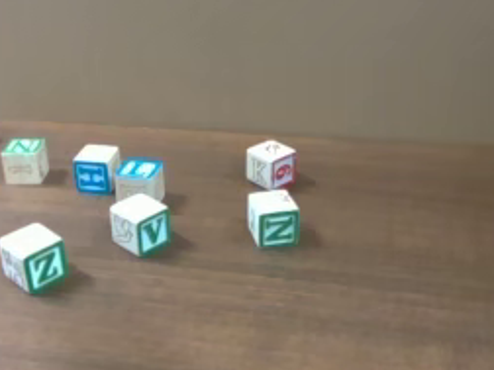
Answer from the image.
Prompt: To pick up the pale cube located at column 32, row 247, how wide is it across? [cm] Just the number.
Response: 4

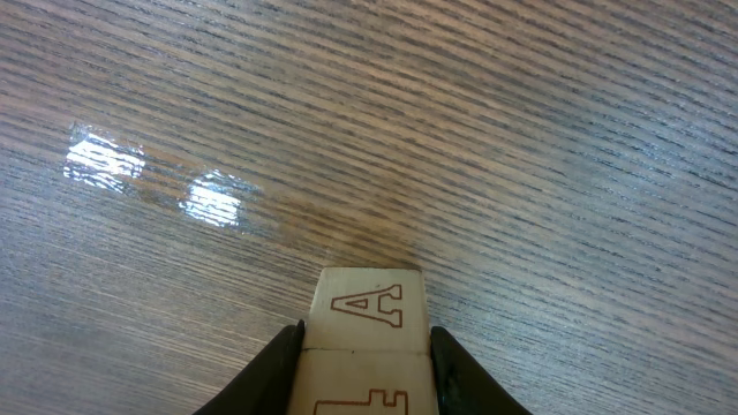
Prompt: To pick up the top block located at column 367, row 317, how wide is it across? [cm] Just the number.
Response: 3

